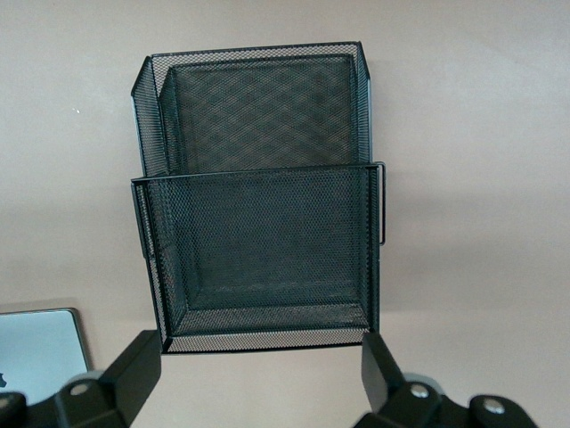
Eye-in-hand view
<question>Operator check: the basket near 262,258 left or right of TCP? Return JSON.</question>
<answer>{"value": "left"}</answer>
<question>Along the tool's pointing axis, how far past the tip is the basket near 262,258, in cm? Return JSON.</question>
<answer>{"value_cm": 34.8}</answer>
